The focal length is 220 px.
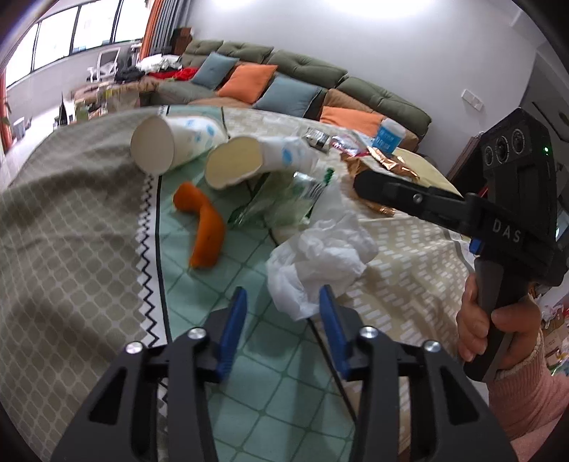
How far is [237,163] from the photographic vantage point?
141 millimetres

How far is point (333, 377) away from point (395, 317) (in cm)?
7.4

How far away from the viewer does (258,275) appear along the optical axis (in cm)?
13.8

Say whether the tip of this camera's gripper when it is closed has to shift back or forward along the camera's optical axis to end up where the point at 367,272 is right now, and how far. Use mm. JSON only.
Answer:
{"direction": "forward", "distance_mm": 39}

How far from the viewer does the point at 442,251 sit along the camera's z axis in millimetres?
235

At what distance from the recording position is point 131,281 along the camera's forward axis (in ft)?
0.341

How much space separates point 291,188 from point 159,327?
12.4cm

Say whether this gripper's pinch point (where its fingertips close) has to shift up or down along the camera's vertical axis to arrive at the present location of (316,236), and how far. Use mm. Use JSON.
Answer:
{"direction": "up", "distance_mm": 35}

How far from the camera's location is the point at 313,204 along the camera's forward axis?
0.163 meters

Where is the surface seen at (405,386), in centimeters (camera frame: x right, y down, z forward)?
(8.3, 10.4, 10.9)

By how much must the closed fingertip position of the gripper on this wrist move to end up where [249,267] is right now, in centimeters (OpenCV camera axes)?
(-2.4, -1.5, 1.0)

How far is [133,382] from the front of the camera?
0.147ft

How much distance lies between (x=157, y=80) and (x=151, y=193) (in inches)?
91.23

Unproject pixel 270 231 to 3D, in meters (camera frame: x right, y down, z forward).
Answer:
(-0.011, -0.004, 0.167)

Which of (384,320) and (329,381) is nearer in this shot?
(329,381)

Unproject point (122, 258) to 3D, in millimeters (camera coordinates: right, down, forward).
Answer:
(-102, 14, 109)

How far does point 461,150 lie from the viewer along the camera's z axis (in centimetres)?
115.7

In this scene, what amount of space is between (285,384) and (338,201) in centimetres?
12.4

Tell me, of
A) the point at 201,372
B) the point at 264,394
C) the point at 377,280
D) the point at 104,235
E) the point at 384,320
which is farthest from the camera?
the point at 377,280

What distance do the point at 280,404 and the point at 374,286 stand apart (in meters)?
0.114

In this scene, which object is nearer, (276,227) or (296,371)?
(296,371)

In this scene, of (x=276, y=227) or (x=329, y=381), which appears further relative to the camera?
(x=276, y=227)

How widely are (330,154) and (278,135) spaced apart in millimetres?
84

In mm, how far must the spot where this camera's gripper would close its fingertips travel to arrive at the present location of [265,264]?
26

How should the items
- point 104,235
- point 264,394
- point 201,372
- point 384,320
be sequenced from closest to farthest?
point 201,372
point 264,394
point 104,235
point 384,320

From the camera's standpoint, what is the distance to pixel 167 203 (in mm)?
155

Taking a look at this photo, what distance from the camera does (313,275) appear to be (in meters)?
0.130
